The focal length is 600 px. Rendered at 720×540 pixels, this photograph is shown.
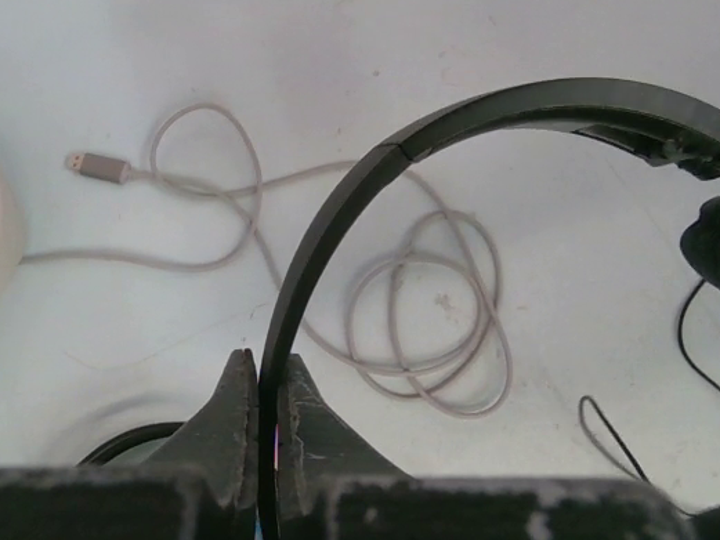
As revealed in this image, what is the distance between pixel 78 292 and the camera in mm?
413

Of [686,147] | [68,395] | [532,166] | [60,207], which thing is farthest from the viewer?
[532,166]

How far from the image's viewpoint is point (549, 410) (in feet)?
1.40

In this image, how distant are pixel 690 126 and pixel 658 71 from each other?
429mm

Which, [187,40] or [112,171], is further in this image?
[187,40]

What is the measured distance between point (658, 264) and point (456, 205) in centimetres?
15.0

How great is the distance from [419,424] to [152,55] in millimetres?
352

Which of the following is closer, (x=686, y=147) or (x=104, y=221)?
(x=686, y=147)

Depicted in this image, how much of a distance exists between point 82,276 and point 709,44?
1.702 feet

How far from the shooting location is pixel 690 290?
1.501 feet

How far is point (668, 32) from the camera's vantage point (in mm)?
511

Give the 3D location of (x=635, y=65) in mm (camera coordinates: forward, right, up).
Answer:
(501, 212, 159)

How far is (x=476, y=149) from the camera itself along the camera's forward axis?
0.47 metres

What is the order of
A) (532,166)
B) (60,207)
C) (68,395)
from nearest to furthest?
(68,395) → (60,207) → (532,166)

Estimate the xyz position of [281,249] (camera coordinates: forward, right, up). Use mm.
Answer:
(436, -59, 15)

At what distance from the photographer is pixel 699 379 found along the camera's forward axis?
0.44m

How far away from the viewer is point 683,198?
475mm

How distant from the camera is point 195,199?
43.9cm

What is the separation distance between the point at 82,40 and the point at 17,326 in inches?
9.36

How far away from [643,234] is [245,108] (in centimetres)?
31.2

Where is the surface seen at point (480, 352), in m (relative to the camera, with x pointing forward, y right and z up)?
(0.431, 0.083, -0.059)

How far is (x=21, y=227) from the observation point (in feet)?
1.32
